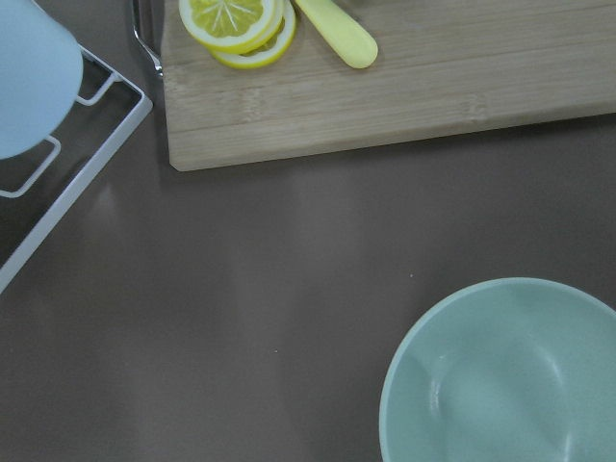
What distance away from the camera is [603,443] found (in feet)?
0.754

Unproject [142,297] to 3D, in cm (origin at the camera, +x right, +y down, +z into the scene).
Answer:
(-10.0, 3.9, 26.9)

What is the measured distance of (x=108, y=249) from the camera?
27.4cm

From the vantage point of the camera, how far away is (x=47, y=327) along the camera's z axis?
0.881ft

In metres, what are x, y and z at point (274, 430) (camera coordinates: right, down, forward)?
(-0.019, 0.113, 0.256)

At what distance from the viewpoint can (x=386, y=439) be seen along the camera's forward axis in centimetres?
20.7

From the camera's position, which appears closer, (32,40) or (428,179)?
(32,40)

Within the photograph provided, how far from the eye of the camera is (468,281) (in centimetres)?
26.6

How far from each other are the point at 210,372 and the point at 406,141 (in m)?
0.181

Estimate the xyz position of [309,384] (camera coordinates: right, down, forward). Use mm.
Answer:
(1, 88, 260)

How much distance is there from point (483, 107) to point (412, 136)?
44 mm

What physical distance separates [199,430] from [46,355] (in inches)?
4.03

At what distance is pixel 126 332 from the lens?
0.267 metres

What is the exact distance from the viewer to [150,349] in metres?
0.265

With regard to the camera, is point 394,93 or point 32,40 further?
point 394,93

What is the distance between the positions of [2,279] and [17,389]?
0.066m

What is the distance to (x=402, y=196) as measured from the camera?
0.274 metres

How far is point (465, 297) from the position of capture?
0.216 m

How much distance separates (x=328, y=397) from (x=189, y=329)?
0.091 metres

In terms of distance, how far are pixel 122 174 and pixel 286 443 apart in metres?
0.190

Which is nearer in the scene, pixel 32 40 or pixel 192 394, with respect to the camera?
pixel 32 40
